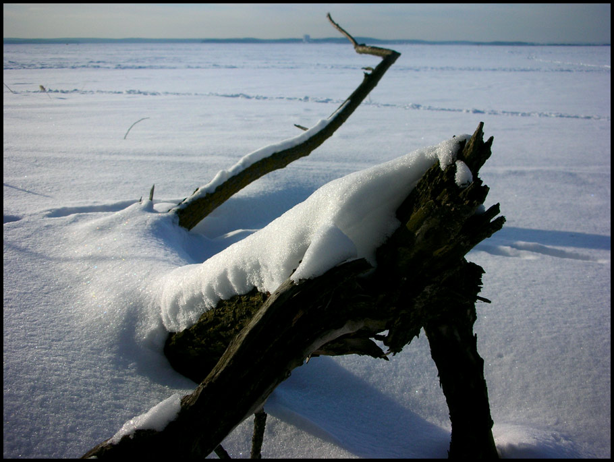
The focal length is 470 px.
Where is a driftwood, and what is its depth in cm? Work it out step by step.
Position in the image: (343, 321)
Edge pixels: (84, 456), (502, 223)
Size in pixels = √((502 - 84)² + (456 - 223)²) = 479 px
Physical size ≈ 85.0 cm
Depth = focal length · physical size / size in pixels = 470 · 85.0 / 479 = 83.4 cm
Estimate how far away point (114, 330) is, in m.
1.171
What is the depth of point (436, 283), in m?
0.857
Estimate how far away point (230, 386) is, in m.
0.782
